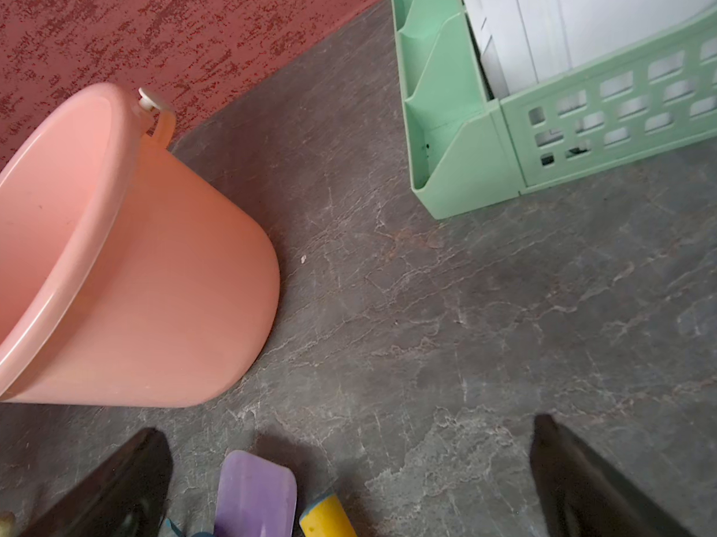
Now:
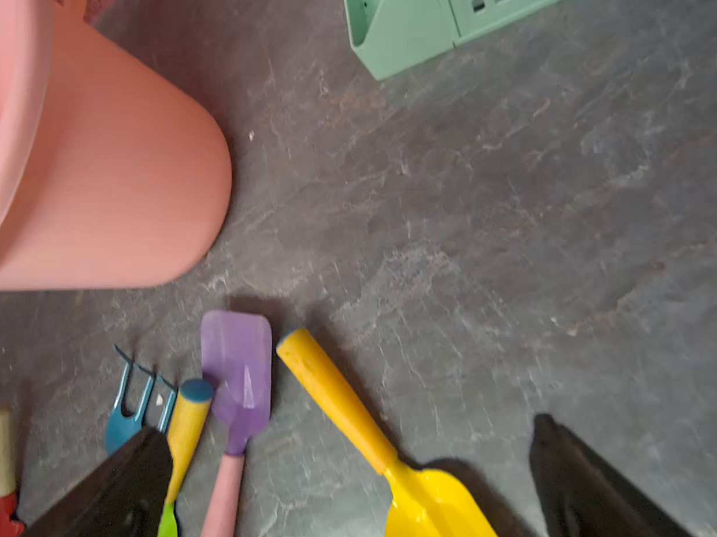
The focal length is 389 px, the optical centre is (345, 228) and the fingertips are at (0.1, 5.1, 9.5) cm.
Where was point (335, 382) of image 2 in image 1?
out of view
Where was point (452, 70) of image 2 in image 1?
[518, 218]
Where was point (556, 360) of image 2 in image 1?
out of view
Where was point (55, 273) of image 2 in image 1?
[88, 387]
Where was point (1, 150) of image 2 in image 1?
[64, 269]
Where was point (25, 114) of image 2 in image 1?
[93, 234]
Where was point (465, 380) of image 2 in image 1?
out of view
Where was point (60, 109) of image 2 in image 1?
[126, 231]
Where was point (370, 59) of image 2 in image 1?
[430, 201]
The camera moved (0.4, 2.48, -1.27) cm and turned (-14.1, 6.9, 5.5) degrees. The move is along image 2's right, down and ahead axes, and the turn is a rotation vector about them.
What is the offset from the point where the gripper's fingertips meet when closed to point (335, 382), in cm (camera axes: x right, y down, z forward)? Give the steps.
Match in image 1: out of view, so can't triangulate
Depth ~ 26.0 cm
Right of the camera ~ -0.7 cm
Down from the camera ~ 9.6 cm
From the fingertips = (right, down, depth) - fingertips = (-0.7, 9.6, 26.0) - (0.1, 5.1, 9.5) = (-0.8, 4.5, 16.5) cm
Would the fingertips close on that exact spot? no
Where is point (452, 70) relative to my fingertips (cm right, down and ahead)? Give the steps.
Match in image 1: (518, 218)
Lens distortion: small, but non-square pixels can throw off triangulation
Depth ~ 28.2 cm
Right of the camera ~ 7.8 cm
Down from the camera ~ -10.7 cm
From the fingertips = (right, down, depth) - fingertips = (7.8, -10.7, 28.2) - (0.1, 5.1, 9.5) = (7.7, -15.8, 18.7) cm
Would the fingertips close on that exact spot? no
